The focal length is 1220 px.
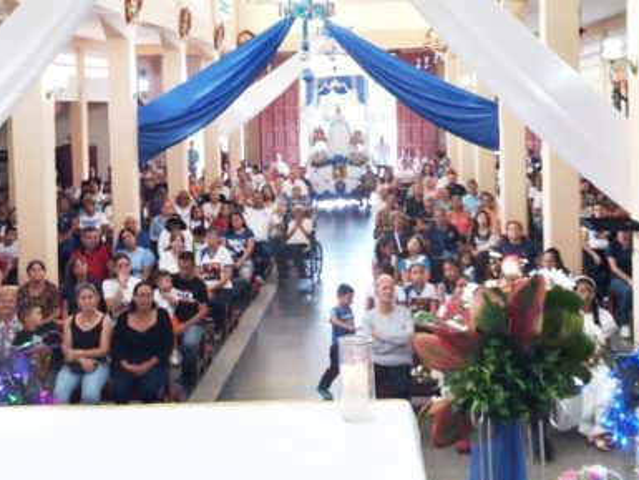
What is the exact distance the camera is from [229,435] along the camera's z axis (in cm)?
314

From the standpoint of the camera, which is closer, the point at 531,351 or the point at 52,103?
the point at 531,351

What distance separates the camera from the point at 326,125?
3260cm

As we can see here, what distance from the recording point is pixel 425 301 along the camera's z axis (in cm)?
931

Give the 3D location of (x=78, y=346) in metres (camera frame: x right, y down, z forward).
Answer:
(-1.63, 0.72, 8.22)

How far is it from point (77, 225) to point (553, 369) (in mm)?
11079

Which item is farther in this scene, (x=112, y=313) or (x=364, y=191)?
(x=364, y=191)

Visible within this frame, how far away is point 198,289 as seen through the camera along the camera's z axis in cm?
1025

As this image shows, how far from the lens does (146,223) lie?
53.7 ft

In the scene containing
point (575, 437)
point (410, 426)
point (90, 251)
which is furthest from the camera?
point (90, 251)

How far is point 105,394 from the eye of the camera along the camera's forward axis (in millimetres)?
8201

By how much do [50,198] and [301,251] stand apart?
12.9 ft

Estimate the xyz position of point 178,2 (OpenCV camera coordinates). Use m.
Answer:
(-2.04, -3.43, 17.57)

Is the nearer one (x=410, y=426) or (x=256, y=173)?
(x=410, y=426)

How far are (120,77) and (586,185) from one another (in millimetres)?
6648

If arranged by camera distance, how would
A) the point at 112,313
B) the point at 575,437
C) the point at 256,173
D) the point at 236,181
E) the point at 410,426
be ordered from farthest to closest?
1. the point at 256,173
2. the point at 236,181
3. the point at 112,313
4. the point at 575,437
5. the point at 410,426

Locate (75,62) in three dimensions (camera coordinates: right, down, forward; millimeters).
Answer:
(-4153, -3023, 20698)

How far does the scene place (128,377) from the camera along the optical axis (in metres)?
8.09

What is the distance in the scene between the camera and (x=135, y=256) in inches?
464

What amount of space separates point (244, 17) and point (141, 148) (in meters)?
13.1

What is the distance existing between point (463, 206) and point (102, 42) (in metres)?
5.10

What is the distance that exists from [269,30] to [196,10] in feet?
27.5

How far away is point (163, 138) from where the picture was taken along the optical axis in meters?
13.1
